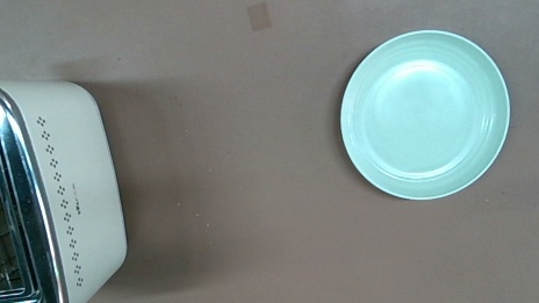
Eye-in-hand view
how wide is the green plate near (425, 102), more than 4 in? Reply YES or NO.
YES
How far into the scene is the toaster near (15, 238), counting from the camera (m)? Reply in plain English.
The toaster near (15, 238) has a depth from the camera of 0.395 m.
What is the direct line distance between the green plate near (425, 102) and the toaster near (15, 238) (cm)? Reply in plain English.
From the green plate near (425, 102) to the toaster near (15, 238) it is 45.7 cm.
